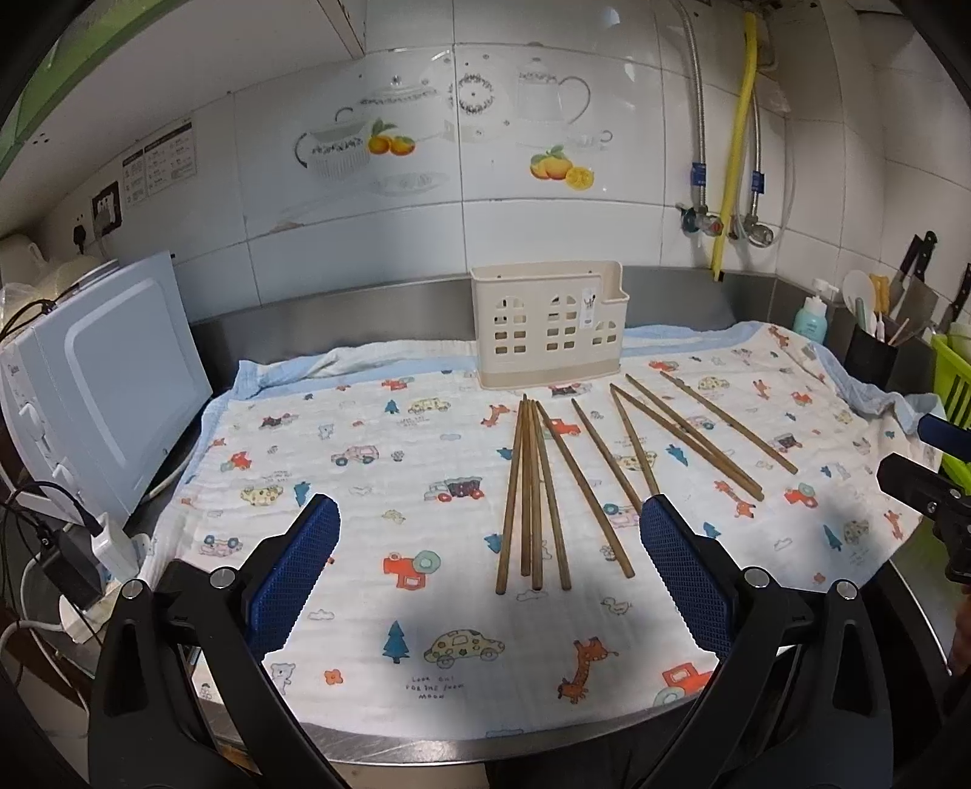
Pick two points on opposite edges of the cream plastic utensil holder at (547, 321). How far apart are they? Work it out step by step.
True span: about 15.4 cm
Edges: (548, 262), (557, 382)
Span in the image = sqrt((557 - 548)^2 + (382 - 262)^2) = 120 px
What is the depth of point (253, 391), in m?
0.481
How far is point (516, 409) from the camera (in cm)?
42.8
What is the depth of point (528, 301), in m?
0.410
